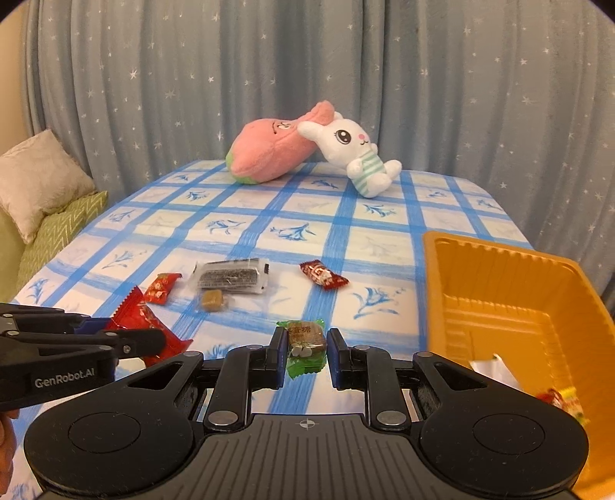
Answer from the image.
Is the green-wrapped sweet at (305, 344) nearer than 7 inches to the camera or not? yes
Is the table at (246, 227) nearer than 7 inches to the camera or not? no
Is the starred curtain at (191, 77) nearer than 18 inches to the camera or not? no
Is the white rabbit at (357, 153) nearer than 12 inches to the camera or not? no
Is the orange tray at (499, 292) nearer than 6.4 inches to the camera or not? no
